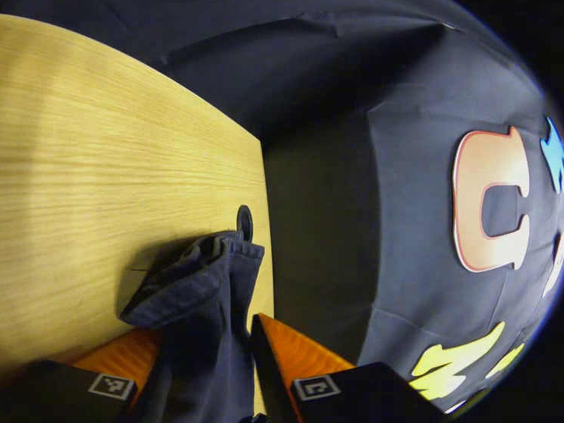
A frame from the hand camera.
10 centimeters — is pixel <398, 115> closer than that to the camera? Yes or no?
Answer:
No
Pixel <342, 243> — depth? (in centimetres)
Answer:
37.3
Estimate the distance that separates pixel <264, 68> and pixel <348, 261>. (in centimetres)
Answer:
39.2
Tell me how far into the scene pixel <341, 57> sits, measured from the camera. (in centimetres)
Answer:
33.8
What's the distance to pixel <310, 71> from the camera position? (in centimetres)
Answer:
36.0
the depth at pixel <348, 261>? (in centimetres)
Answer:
37.0
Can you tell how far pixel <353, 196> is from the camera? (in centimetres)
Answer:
36.3
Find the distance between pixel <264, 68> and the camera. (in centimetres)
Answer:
36.2
